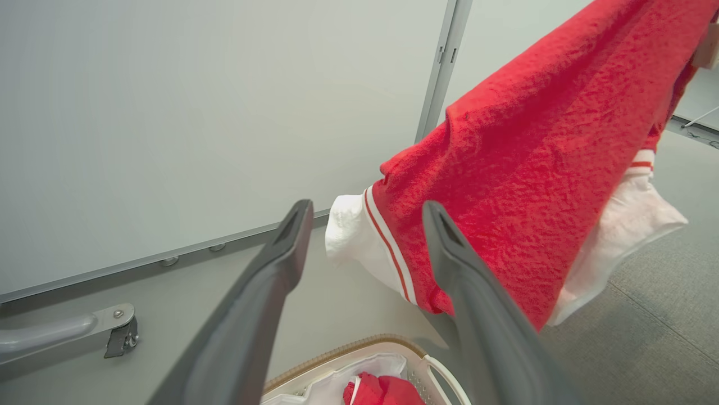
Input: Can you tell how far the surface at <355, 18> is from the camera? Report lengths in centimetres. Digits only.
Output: 53
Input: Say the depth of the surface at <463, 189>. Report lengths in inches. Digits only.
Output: 8
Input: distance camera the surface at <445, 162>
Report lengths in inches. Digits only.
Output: 7
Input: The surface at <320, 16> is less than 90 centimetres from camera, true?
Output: Yes
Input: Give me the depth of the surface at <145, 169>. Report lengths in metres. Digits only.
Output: 0.48
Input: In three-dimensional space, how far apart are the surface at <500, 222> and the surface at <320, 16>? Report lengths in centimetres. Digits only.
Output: 48
